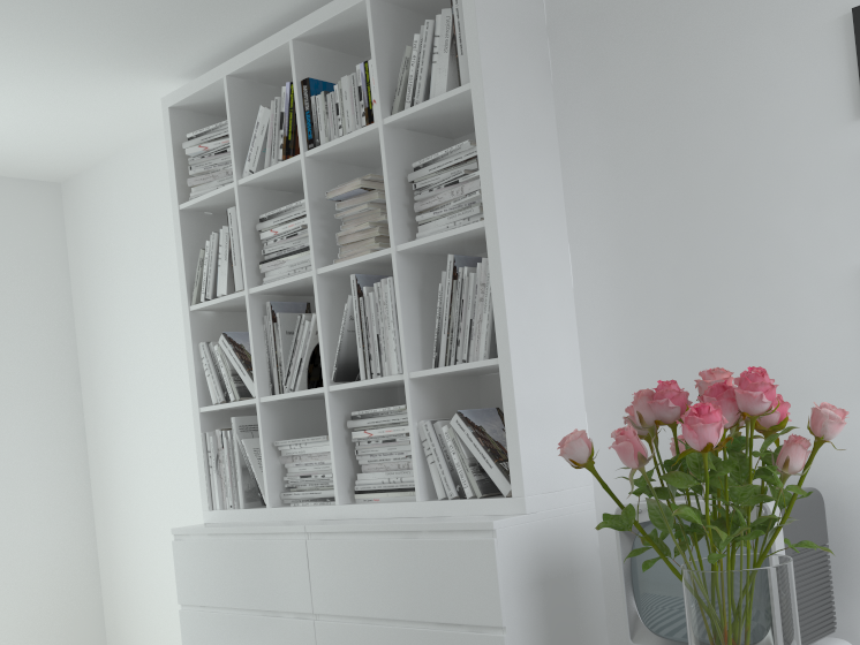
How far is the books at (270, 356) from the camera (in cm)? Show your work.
Edges: (266, 306), (276, 394)
Real span ≈ 31.4 cm
Apparent span = √((276 - 266)² + (394 - 306)²) = 89 px
Focal length ≈ 1020 px
Distance = focal length · real span / apparent span = 1020 · 31.4 / 89 = 359.9 cm
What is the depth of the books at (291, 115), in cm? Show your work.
Edges: (291, 82), (289, 158)
Real span ≈ 25.2 cm
Apparent span = √((291 - 289)² + (158 - 82)²) = 76 px
Distance = focal length · real span / apparent span = 1020 · 25.2 / 76 = 338.2 cm
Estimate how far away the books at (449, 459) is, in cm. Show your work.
Edges: (439, 420), (464, 498)
Real span ≈ 23.9 cm
Apparent span = √((464 - 439)² + (498 - 420)²) = 82 px
Distance = focal length · real span / apparent span = 1020 · 23.9 / 82 = 297.3 cm
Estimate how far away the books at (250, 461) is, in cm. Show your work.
Edges: (244, 416), (251, 508)
Real span ≈ 33.4 cm
Apparent span = √((251 - 244)² + (508 - 416)²) = 92 px
Distance = focal length · real span / apparent span = 1020 · 33.4 / 92 = 370.3 cm
